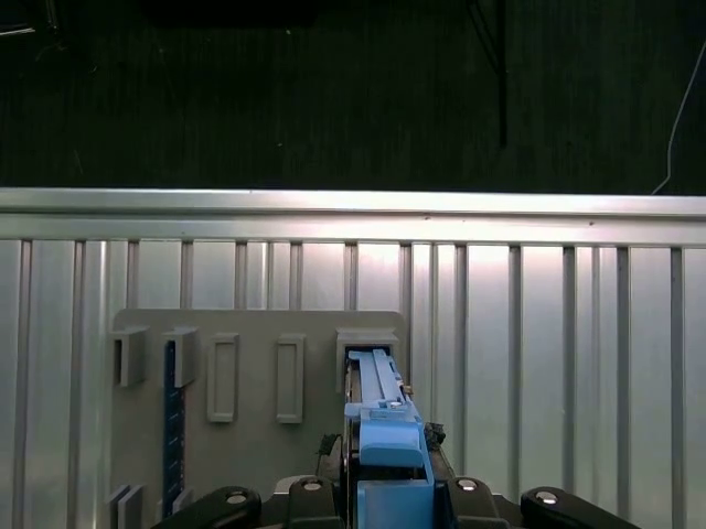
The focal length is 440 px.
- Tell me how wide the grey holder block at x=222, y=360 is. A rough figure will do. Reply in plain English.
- About 20mm across.
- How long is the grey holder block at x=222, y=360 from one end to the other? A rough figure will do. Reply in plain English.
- I'd guess 60mm.
